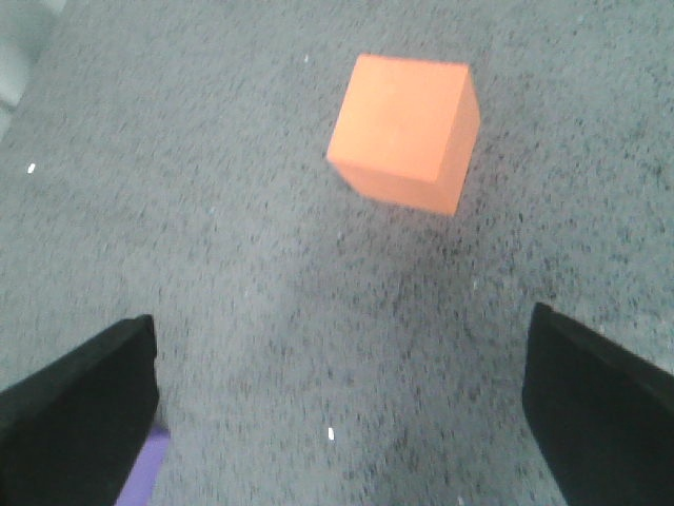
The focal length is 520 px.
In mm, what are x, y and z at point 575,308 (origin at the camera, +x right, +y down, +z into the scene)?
(122, 40, 267)

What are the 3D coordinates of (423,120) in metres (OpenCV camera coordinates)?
(0.042, -0.054, 0.254)

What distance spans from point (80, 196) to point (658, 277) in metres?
0.392

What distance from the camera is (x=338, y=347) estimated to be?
0.305m

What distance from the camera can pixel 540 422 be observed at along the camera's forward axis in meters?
0.093

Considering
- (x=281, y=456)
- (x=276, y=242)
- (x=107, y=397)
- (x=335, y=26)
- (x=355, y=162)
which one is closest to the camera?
(x=107, y=397)

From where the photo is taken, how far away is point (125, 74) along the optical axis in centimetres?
42.2

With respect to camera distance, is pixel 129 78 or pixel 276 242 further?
pixel 129 78

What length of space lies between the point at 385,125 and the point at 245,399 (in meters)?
0.184

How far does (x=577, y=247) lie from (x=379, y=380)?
129 mm

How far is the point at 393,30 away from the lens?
0.346 meters

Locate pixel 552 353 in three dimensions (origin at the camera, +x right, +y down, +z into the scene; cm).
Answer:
(3.7, 2.1, 8.9)

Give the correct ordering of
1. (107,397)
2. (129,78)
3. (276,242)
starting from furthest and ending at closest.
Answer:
(129,78) → (276,242) → (107,397)

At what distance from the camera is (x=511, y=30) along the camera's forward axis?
317mm

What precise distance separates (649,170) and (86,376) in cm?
28.3

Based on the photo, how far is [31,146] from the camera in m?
0.440

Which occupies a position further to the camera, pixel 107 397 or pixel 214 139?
pixel 214 139

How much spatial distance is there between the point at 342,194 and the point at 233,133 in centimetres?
10.0

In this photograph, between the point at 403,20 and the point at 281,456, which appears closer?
the point at 281,456

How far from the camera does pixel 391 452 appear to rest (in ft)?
0.919

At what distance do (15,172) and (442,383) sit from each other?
38.7 centimetres

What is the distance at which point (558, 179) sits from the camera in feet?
0.936

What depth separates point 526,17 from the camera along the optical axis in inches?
12.41
